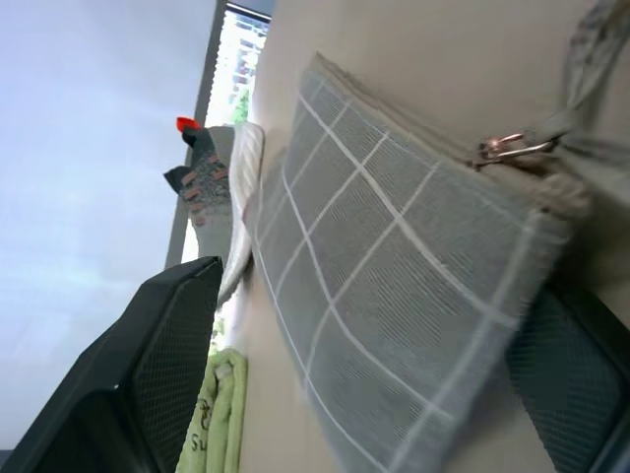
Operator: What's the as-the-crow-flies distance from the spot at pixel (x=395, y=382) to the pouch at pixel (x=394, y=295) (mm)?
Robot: 21 millimeters.
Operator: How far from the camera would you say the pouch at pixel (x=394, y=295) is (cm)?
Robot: 9.4 centimeters.
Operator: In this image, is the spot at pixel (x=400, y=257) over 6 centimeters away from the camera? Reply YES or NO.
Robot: YES.
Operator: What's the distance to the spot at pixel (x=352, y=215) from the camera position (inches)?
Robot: 4.7 inches.
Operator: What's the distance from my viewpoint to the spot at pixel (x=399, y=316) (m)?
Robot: 0.091 meters.
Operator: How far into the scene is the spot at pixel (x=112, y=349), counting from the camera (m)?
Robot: 0.062 meters.
